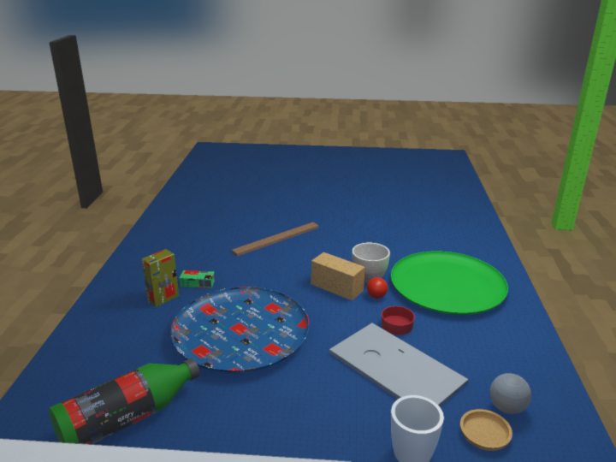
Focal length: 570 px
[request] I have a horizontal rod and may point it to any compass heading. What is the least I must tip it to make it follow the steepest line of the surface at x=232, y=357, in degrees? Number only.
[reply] 0
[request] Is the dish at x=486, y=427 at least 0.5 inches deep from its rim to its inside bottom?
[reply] No
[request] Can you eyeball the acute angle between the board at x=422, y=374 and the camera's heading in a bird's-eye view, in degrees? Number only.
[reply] 43
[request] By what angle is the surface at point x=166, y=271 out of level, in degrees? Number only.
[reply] 90
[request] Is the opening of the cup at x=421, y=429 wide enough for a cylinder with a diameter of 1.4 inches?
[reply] Yes
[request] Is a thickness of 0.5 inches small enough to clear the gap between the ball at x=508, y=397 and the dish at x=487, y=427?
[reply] No
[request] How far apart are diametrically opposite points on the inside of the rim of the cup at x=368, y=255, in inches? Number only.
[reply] 2.7
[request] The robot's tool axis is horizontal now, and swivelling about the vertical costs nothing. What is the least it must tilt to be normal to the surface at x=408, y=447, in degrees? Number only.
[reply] 6
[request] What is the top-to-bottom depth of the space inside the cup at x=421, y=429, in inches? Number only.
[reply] 2.7
